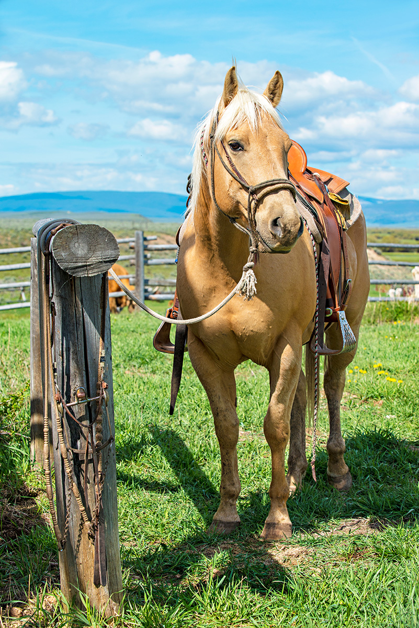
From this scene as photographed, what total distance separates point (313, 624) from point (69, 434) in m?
1.37

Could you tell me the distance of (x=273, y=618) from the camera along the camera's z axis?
7.34ft

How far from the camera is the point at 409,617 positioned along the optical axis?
201 cm

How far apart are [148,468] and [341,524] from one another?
4.83ft

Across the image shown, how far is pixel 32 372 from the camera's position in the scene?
3.82 metres

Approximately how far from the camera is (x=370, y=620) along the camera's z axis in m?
2.14

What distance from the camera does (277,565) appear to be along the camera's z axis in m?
2.65

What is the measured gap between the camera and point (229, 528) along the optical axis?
306 cm

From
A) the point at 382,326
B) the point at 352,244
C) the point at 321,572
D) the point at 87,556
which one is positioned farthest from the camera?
the point at 382,326

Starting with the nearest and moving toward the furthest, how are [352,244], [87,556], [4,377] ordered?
[87,556] < [352,244] < [4,377]

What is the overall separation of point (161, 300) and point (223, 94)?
33.5 feet

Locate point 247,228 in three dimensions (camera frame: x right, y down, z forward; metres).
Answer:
(0.19, -0.43, 2.42)

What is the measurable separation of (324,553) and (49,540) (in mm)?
1560

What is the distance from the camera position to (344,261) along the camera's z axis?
3.87 m

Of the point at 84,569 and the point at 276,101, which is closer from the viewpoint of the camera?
the point at 84,569

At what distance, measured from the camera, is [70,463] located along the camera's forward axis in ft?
6.78

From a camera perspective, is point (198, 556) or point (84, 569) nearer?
point (84, 569)

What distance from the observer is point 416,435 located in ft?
14.4

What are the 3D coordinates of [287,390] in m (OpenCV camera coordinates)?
(0.48, 0.47, 2.98)

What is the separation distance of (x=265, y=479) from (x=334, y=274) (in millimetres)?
1623

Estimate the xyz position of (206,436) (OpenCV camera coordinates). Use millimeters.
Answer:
(-28, 1079, 4277)

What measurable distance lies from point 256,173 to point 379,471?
2.68 m

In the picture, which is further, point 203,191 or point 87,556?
point 203,191
